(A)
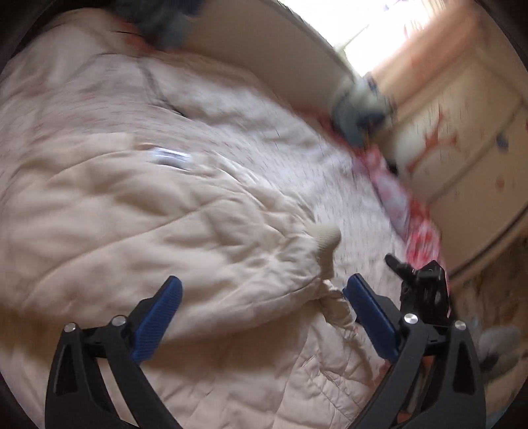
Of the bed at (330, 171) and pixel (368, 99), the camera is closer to the bed at (330, 171).
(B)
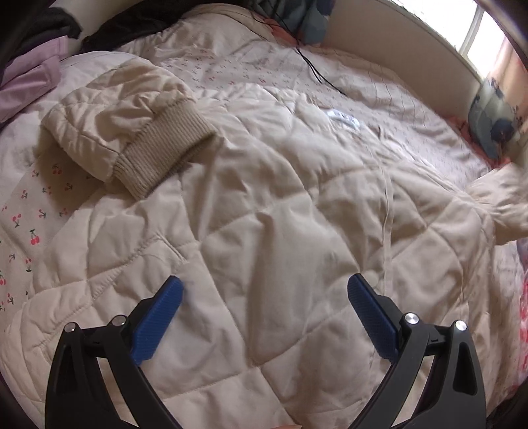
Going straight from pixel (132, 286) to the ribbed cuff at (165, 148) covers 10.5 centimetres.
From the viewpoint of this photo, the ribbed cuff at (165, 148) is 14.2 centimetres away.
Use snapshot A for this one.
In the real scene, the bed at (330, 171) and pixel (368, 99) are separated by 63.4 centimetres, point to point.
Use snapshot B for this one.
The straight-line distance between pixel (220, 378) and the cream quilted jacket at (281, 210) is 11.6 centimetres.
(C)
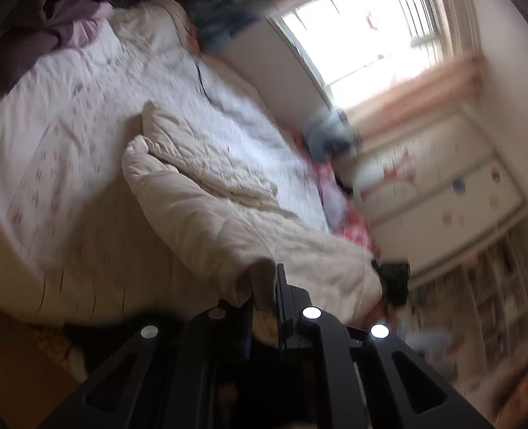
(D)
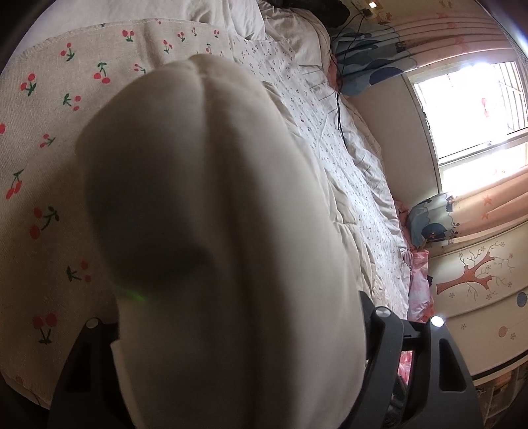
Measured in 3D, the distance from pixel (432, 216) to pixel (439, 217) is 6.4 centimetres.
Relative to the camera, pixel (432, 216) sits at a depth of 106.0 centimetres.
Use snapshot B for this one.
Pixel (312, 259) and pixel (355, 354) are 7.0 centimetres apart.
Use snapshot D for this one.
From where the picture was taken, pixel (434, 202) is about 102.4 centimetres away.
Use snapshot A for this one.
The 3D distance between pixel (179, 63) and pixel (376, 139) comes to 143.1 centimetres.
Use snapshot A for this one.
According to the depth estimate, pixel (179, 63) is 48.1 centimetres from the camera.
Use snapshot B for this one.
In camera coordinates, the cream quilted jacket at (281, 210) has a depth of 14.1 centimetres.
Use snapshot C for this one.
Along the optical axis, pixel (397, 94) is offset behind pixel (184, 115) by 60.6 centimetres.
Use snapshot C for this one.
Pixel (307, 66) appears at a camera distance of 113.2 centimetres.
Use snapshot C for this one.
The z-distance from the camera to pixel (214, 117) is 76.1 centimetres.
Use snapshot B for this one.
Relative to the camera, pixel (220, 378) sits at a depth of 8.9 centimetres.
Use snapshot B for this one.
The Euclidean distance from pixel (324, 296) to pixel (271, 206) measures 7.1 centimetres.
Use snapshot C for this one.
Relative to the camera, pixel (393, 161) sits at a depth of 173.0 centimetres.
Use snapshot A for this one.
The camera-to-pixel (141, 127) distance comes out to 30.6 centimetres.
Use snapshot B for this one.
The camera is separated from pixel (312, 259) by 12.7 centimetres.
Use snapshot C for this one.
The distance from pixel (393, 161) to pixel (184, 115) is 183.1 centimetres.
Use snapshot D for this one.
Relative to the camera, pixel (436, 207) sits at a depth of 100.7 centimetres.
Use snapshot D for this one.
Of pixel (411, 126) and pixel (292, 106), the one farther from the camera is pixel (411, 126).
